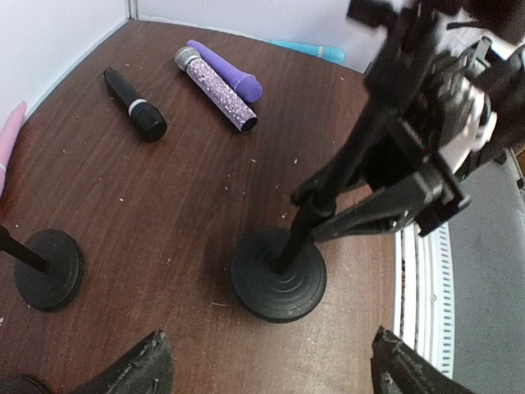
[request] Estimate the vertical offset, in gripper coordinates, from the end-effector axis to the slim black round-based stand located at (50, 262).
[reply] Down: 89 mm
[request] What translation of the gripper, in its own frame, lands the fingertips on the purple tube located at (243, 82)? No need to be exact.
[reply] Left: 52 mm, then up: 97 mm, then forward: 436 mm
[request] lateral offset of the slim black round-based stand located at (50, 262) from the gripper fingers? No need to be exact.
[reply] Left: 278 mm
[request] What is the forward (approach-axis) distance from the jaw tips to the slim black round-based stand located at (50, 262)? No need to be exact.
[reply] 148 mm
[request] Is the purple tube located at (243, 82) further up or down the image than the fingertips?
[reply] Up
